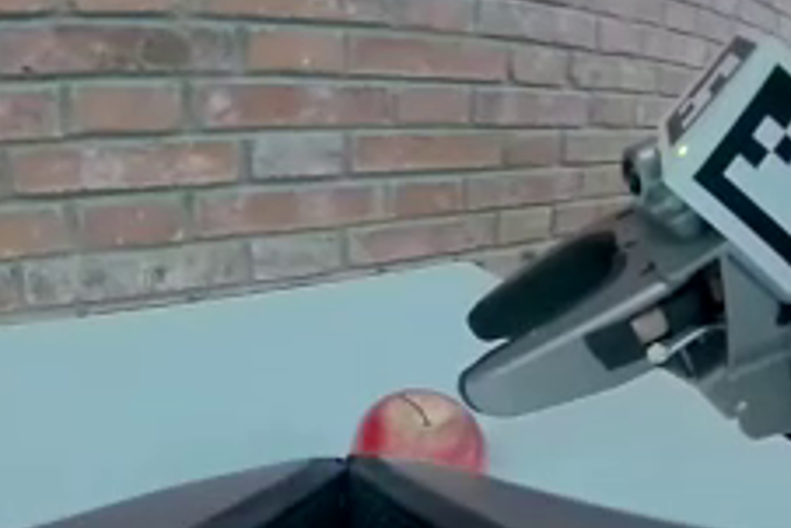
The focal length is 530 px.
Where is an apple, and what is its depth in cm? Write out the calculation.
Pixel: (421, 435)
Endpoints: (363, 418), (481, 435)
Apparent size = sqrt((481 - 363)**2 + (435 - 418)**2) = 119 px
True size ~ 6.9 cm
Depth = focal length * true size / apparent size = 530 * 6.9 / 119 = 30.7 cm
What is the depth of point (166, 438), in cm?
37.0
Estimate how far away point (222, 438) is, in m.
0.38
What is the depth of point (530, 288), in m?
0.30
